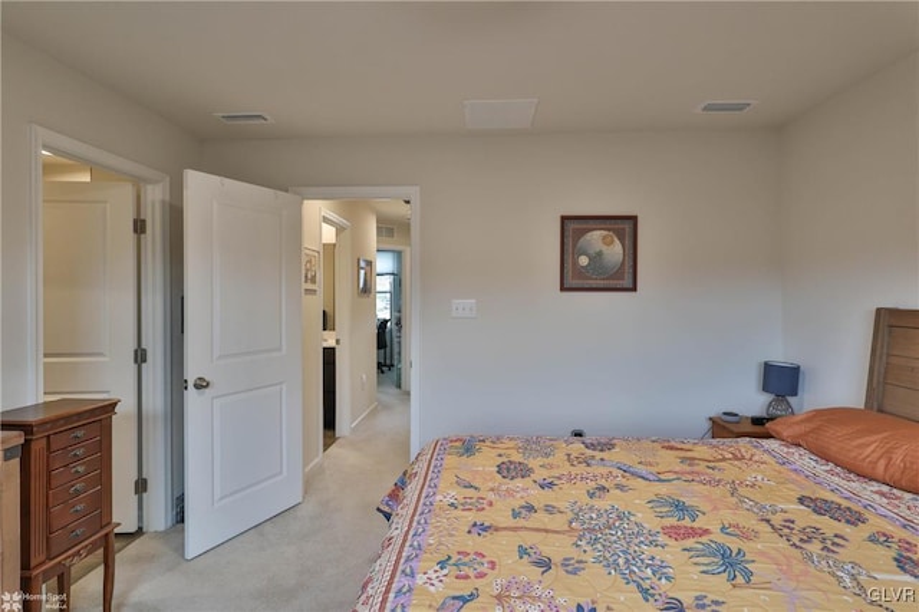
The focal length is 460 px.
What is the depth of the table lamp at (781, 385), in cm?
269.3
